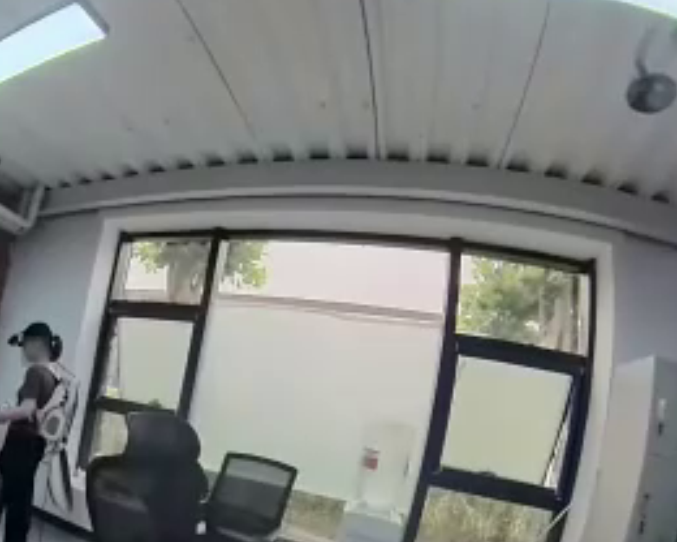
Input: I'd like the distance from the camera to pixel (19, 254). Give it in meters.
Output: 3.061m
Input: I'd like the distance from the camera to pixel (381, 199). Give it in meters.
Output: 2.818m
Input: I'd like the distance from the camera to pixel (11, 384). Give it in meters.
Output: 2.568m
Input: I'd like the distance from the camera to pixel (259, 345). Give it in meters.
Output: 2.873m
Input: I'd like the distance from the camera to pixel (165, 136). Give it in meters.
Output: 2.593m
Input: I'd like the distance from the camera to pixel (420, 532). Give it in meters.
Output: 2.307m
